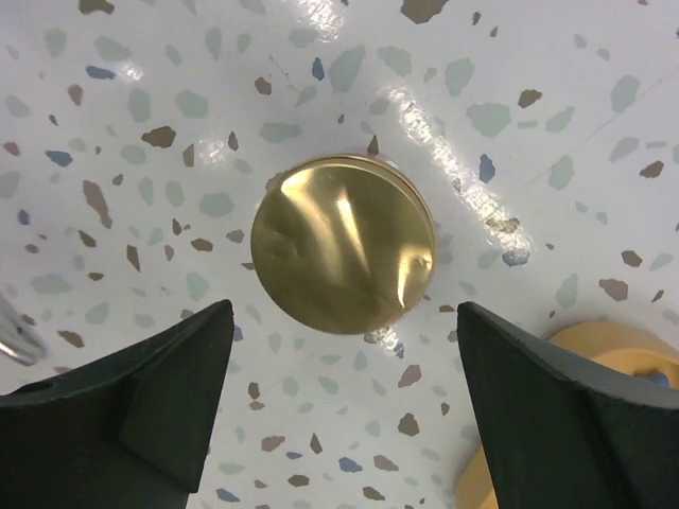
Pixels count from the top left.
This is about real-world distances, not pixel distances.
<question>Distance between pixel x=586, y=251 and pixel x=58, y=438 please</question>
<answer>Roughly 10.4 inches.</answer>
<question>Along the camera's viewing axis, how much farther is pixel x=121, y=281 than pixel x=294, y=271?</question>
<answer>3.2 inches, approximately.</answer>
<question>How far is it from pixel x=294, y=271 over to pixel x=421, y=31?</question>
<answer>About 5.6 inches apart.</answer>
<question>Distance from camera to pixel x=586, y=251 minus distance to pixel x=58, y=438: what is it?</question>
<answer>Pixel x=586, y=251 is farther by 7.4 inches.</answer>
